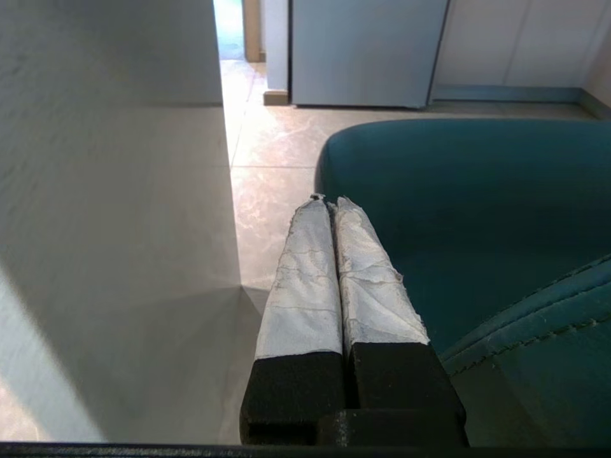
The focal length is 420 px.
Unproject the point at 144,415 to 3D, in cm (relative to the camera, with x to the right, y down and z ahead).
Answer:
(-16.2, 18.9, 40.9)

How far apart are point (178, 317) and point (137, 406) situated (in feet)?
0.533

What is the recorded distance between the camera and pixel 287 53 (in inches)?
72.48

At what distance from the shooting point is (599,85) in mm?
1825

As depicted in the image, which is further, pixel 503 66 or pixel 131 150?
pixel 503 66

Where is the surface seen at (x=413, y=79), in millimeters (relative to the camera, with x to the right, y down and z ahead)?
(497, -689, 1932)

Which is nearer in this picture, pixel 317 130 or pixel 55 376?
pixel 55 376

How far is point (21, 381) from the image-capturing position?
25.7 centimetres

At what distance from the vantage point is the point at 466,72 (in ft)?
6.724

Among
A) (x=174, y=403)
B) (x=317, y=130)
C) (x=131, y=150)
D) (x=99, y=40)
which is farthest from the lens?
(x=317, y=130)

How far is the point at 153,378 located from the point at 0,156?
1.030ft

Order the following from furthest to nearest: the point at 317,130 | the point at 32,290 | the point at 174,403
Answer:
the point at 317,130
the point at 174,403
the point at 32,290

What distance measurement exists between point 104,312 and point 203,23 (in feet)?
1.631

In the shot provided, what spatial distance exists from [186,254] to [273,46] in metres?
1.493

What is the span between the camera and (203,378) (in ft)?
2.321

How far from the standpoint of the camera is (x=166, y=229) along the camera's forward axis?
1.583ft

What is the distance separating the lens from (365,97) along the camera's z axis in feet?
6.492

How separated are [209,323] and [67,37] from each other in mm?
581

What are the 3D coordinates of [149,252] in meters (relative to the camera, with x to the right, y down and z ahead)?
(-0.160, 0.024, 0.419)

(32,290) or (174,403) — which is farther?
(174,403)

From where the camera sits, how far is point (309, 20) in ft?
5.733

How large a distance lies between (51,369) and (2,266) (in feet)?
0.289

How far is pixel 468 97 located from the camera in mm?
2132
